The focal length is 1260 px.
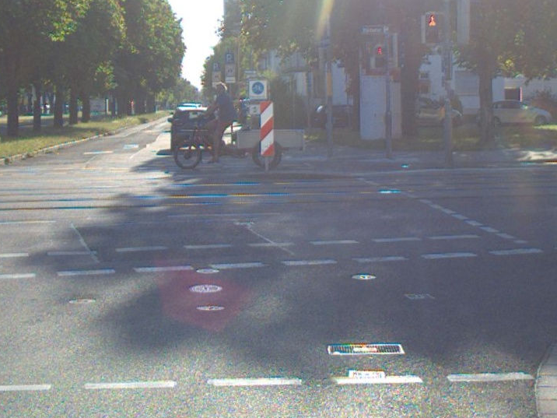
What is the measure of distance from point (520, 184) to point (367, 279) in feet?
32.7

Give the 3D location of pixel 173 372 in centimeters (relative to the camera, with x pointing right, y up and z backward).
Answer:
(-61, -91, -742)

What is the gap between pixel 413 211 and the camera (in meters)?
16.4

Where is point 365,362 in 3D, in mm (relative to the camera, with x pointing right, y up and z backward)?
(529, -890, -7767)

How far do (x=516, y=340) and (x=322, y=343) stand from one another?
131cm

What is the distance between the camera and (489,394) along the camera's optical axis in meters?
6.95

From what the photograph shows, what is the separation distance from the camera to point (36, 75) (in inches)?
2745

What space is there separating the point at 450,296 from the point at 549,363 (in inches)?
95.4

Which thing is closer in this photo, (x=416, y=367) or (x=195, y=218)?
(x=416, y=367)

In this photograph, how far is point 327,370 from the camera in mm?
7458

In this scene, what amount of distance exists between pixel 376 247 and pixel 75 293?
3792 millimetres

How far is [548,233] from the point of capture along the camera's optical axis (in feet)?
45.3

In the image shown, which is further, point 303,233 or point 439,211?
point 439,211

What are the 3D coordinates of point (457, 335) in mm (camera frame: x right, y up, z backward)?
(1209, -811, -8554)

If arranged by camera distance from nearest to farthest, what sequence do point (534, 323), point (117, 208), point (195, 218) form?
1. point (534, 323)
2. point (195, 218)
3. point (117, 208)

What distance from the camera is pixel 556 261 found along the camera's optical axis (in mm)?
11833

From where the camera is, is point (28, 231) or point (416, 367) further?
point (28, 231)

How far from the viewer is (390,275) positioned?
36.3 feet

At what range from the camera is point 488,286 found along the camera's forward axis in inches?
414

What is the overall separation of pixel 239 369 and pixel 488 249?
18.6 ft

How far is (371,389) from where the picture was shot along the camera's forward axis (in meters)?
6.85

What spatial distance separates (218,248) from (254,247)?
377 millimetres

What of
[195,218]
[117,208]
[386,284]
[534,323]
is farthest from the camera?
[117,208]
